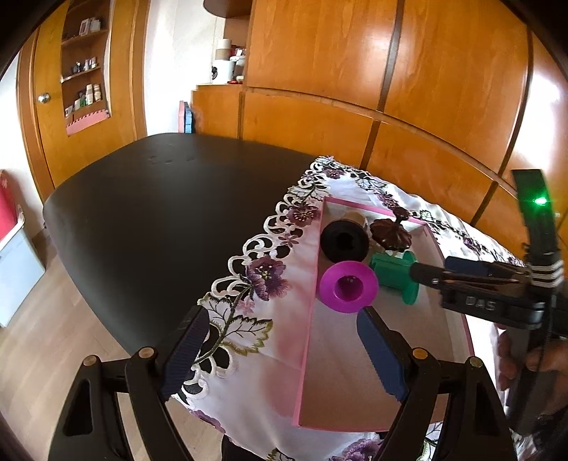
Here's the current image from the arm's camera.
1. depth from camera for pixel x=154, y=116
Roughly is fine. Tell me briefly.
Relative to the camera, pixel x=154, y=116 sits at a depth of 126 centimetres.
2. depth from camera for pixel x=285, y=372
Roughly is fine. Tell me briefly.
Relative to the camera, pixel x=285, y=372 sits at a depth of 17 centimetres.
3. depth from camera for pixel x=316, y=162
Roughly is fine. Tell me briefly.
Relative to the camera, pixel x=316, y=162 sits at a depth of 50 centimetres.
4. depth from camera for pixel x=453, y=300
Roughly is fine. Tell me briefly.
Relative to the camera, pixel x=453, y=300 sits at a depth of 11 centimetres.
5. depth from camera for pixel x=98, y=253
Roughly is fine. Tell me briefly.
Relative to the camera, pixel x=98, y=253 sits at a depth of 24 centimetres.
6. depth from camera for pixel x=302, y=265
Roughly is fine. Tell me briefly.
Relative to the camera, pixel x=302, y=265 sits at a depth of 26 centimetres.
